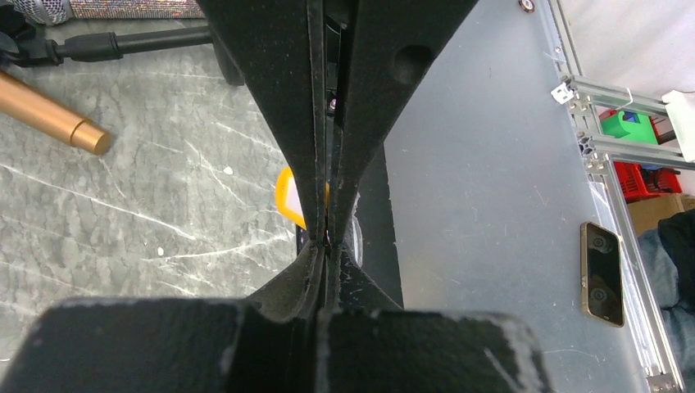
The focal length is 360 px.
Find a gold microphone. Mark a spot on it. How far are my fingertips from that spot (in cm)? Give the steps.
Where the fingertips would meet: at (332, 240), depth ~ 14.9 cm
Gold microphone: at (27, 106), depth ~ 30.8 cm
Ahead = object depth - fingertip depth = 30.8 - 14.9 = 15.9 cm
Right of the fingertips ~ -27.4 cm
Down from the fingertips ~ -9.9 cm
Total distance = sqrt(ahead**2 + right**2 + down**2) = sqrt(15.9**2 + (-27.4)**2 + (-9.9)**2) = 33.2 cm
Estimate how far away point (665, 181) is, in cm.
174.5
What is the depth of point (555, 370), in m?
0.455
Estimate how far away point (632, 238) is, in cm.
59.1
